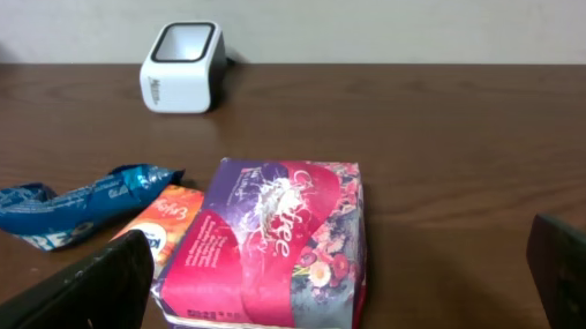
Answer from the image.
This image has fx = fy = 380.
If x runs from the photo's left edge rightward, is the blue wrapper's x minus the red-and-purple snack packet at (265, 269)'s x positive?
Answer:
no
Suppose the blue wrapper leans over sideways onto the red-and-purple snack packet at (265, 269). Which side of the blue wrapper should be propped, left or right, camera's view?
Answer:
right
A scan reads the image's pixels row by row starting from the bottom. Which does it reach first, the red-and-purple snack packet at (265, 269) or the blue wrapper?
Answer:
the red-and-purple snack packet
